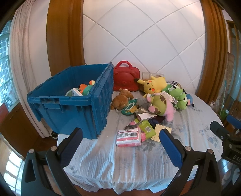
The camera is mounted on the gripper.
Straight-line distance, the yellow plush located at (153, 84) to the brown plush located at (120, 102): 32.8 cm.
Seen from the camera, the red case located at (125, 79) lies at a depth of 83.4 cm.
The point at (52, 52) lies at roughly 67.0 cm from the camera.
The camera sees the pink-and-white wrapped packet located at (129, 137) at a depth of 40.6 cm.
